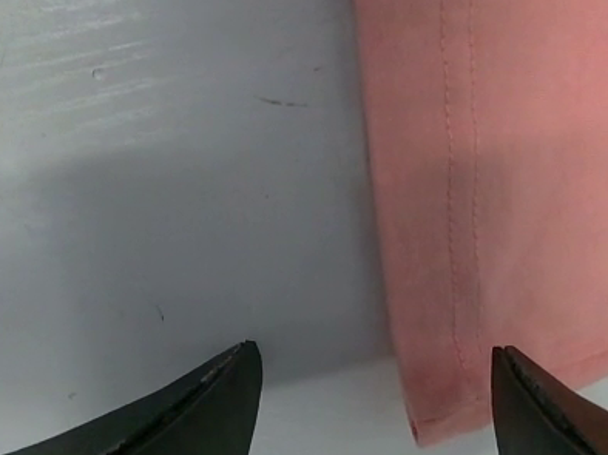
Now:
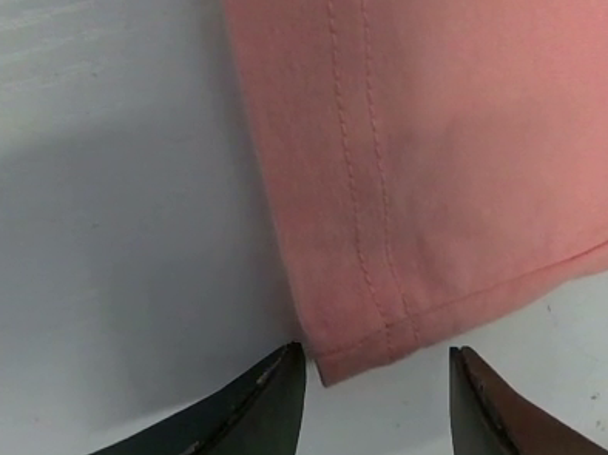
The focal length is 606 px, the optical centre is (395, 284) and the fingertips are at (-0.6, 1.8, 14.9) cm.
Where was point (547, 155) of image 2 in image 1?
out of view
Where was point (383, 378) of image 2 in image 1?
[466, 443]
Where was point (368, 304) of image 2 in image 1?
[460, 379]
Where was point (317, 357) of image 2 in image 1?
[412, 419]
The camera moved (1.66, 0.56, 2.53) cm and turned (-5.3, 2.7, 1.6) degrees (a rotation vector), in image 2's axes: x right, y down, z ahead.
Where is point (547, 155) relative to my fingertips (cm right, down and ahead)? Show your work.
Same point in image 1: out of view, so can't triangulate
Depth by eye ≈ 14.1 cm
Right of the camera = (x - centre x) · depth / focal length = (547 - 395) · 14.1 / 606 = 3.5 cm
Down from the camera = (y - centre y) · depth / focal length = (155 - 284) · 14.1 / 606 = -3.0 cm
From the fingertips = (right, down, depth) - fingertips = (3.5, -3.0, 14.1) - (-0.6, 1.8, 14.9) = (4.1, -4.8, -0.8) cm
Between the fingers? no
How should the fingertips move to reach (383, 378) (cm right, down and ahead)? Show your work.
Same point in image 1: (466, 443)
Lens distortion: small
Corrected for the turn = (466, 443) rotated by (5.3, -2.7, -1.6) degrees = (440, 382)
Shift in x = 440 - 383 = 57 px
Pixels from centre = 440 - 395 = 45 px
Depth = (focal length · move right - pixels from centre · move ahead) / shift = (606 · 1.66 - 45 · 2.53) / 57 = (1005.96 - 113.85) / 57 = 892.11 / 57 = 15.7 cm
Right of the camera = (x - centre x) · depth / focal length = (383 - 395) · 15.7 / 606 = -0.3 cm
Down from the camera = (y - centre y) · depth / focal length = (378 - 284) · 15.7 / 606 = 2.4 cm
From the fingertips = (right, down, depth) - fingertips = (-0.3, 2.4, 15.7) - (-0.6, 1.8, 14.9) = (0.3, 0.6, 0.8) cm
Between the fingers? maybe
